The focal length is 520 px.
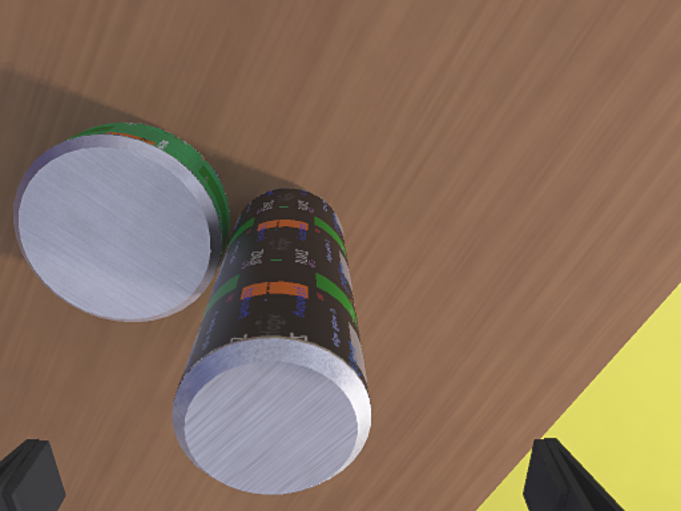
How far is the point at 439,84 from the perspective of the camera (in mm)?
232

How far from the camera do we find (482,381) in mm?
302

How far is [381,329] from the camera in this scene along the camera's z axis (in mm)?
283

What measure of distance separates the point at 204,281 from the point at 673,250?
0.239 metres

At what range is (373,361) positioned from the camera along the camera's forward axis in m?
0.292

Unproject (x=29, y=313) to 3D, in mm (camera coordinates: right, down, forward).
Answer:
(-159, 30, 268)

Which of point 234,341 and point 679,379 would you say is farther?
point 679,379

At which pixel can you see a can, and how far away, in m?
[277,354], 0.128 m

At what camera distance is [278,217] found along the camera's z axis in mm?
207

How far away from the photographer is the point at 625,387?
3.603 ft

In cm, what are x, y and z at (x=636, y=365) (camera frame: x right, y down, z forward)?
(61.0, 22.6, 107.5)

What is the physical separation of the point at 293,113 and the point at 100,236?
0.097 metres

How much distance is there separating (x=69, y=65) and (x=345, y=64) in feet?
0.382

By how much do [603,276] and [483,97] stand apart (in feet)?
0.390

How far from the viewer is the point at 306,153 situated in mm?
241

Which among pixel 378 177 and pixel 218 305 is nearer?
pixel 218 305

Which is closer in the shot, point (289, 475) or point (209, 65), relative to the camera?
point (289, 475)

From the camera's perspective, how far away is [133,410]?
297mm
